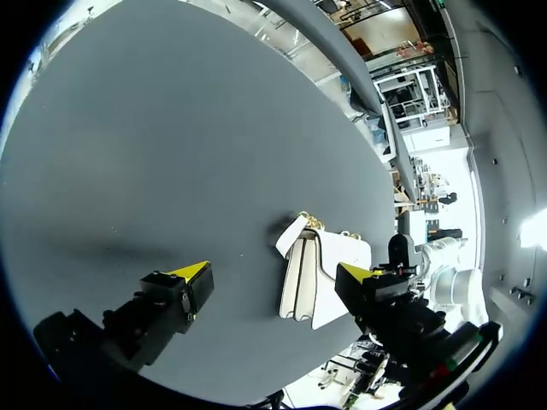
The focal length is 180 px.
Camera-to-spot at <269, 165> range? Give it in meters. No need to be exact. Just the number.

0.25

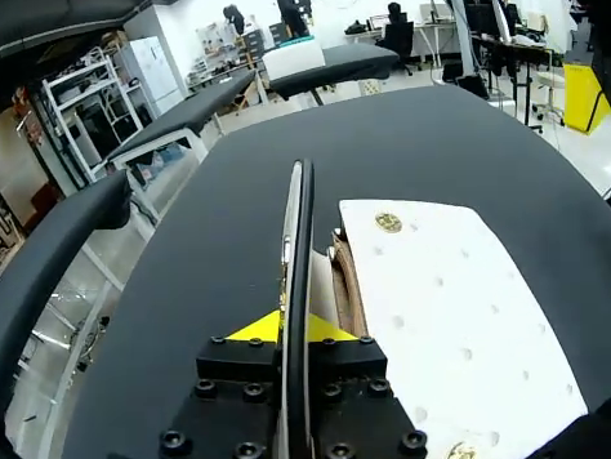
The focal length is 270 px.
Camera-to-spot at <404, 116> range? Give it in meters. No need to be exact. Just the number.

0.51

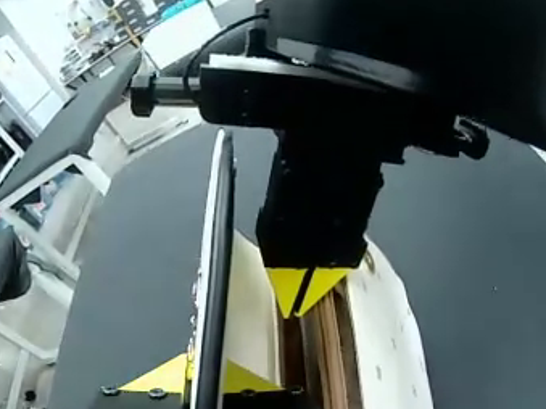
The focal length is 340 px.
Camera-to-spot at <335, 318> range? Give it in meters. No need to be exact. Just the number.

0.16

